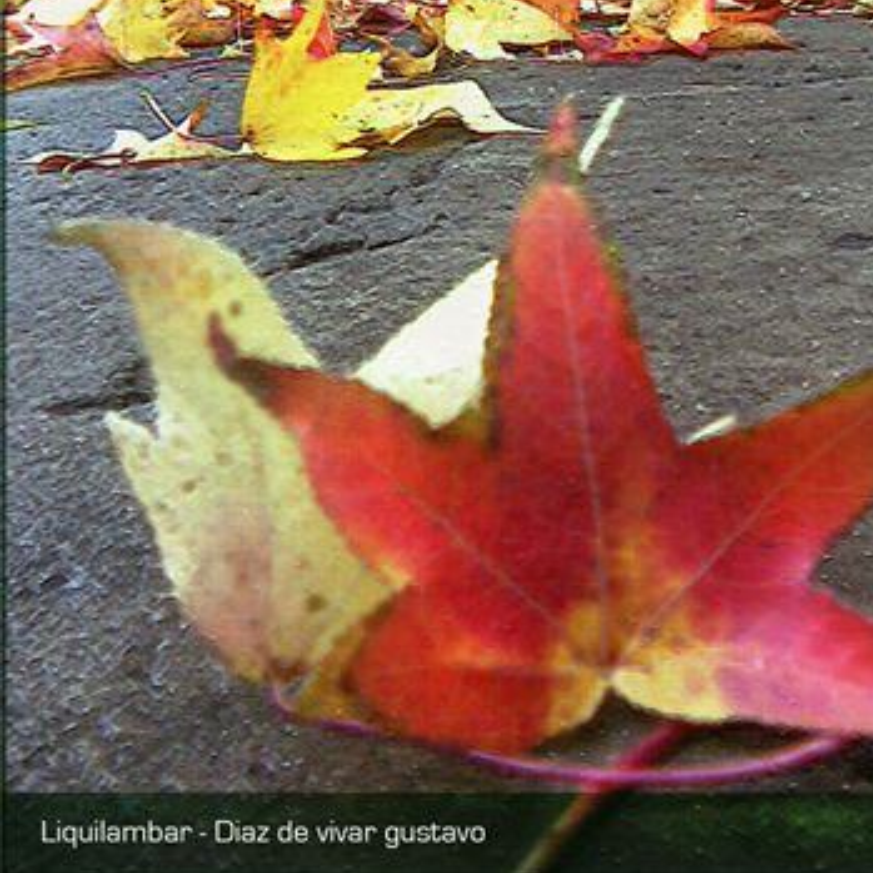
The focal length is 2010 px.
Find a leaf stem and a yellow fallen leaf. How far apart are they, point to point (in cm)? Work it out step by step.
Leaf stem: at (674, 774), depth ≈ 32.7 cm
Yellow fallen leaf: at (228, 464), depth ≈ 32.8 cm
Gap across the image ≈ 8.8 cm
Depth gap = 32.8 - 32.7 = 0.1 cm
Distance = √(gap across the image² + depth gap²) = √(8.8² + 0.1²) = 8.8 cm
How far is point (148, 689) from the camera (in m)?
0.333
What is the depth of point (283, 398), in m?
0.325
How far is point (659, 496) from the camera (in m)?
0.324
